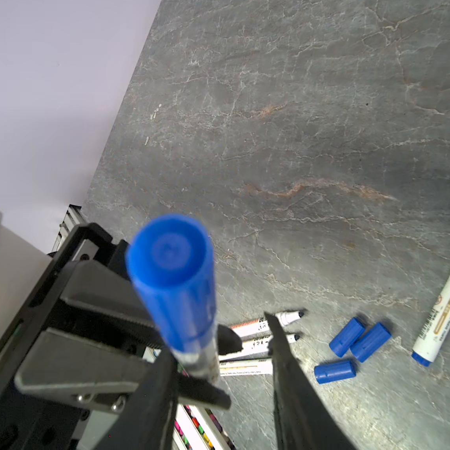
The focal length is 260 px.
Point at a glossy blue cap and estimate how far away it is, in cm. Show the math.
Pixel: (331, 372)
Endpoints: (315, 375), (353, 367)
Apparent size = sqrt((353 - 315)^2 + (375 - 367)^2) = 39 px
Physical size: about 3.4 cm
Depth = focal length * physical size / apparent size = 260 * 3.4 / 39 = 22.7 cm
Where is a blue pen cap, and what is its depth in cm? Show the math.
Pixel: (376, 337)
Endpoints: (354, 356), (385, 328)
Apparent size = sqrt((385 - 354)^2 + (356 - 328)^2) = 42 px
Physical size: about 3.5 cm
Depth = focal length * physical size / apparent size = 260 * 3.5 / 42 = 21.7 cm
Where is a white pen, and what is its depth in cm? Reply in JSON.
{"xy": [255, 326], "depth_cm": 29.4}
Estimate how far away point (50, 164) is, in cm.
61.1
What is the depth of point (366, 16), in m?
0.289
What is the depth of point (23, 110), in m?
0.543
